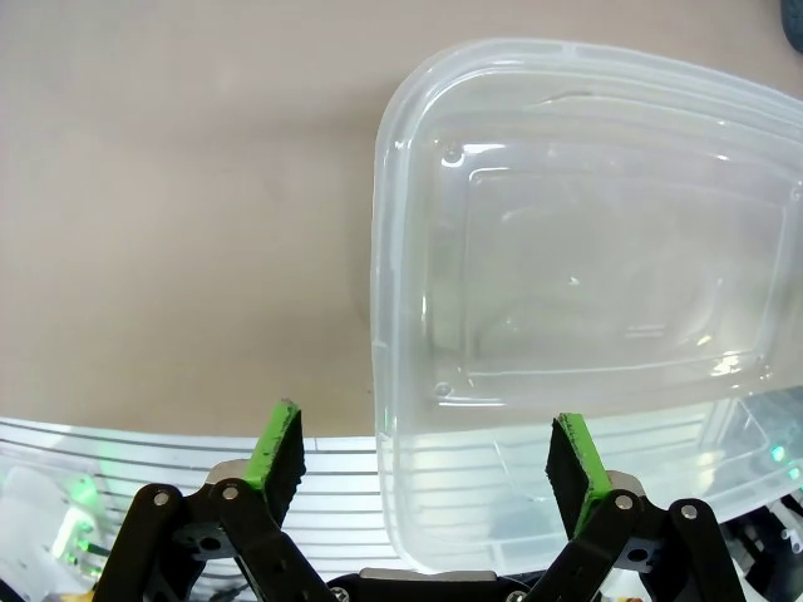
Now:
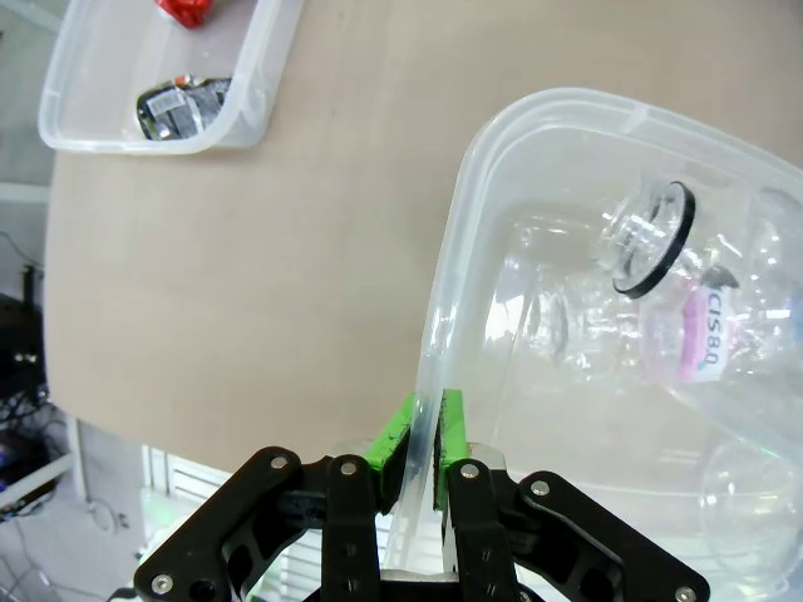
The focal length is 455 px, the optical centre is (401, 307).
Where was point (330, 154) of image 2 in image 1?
out of view
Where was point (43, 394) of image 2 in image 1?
out of view
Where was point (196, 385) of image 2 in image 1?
out of view
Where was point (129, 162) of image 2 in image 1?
out of view
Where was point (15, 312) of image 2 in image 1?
out of view
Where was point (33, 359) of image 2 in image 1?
out of view
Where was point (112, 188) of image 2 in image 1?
out of view
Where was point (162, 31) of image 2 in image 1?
out of view
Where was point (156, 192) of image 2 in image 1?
out of view
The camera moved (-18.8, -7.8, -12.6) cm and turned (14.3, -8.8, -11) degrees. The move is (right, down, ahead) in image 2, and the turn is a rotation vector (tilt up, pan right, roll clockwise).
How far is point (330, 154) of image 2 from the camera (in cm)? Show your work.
Same point in image 1: out of view, so can't triangulate
Depth ≈ 34.8 cm
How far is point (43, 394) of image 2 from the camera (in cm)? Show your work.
Same point in image 1: out of view, so can't triangulate
Depth ≈ 131.8 cm
